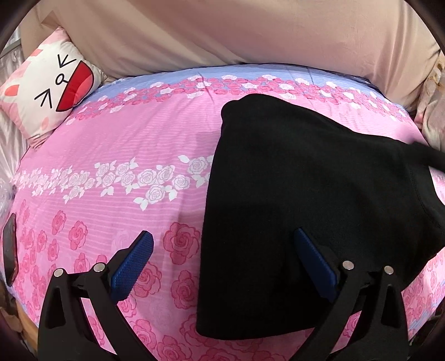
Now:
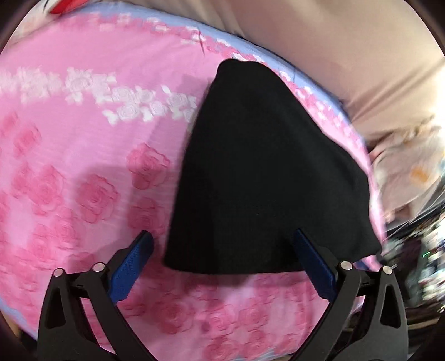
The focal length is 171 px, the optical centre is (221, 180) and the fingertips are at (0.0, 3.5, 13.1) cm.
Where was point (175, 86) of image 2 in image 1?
[192, 151]
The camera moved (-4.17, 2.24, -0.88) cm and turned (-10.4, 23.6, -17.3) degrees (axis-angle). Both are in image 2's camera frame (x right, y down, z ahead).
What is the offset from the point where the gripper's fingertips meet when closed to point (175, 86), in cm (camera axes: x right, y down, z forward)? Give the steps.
Same point in image 1: (192, 151)
Lens distortion: too large to triangulate
Depth by eye ≈ 18.2 cm
Right of the camera ≈ -5.5 cm
Down from the camera ≈ -11.6 cm
From the fingertips = (right, down, depth) − fingertips = (-5.5, -11.6, 18.2) − (0.0, 3.5, 13.1) = (-5.5, -15.1, 5.1) cm
Is that point where the fingertips would close? no
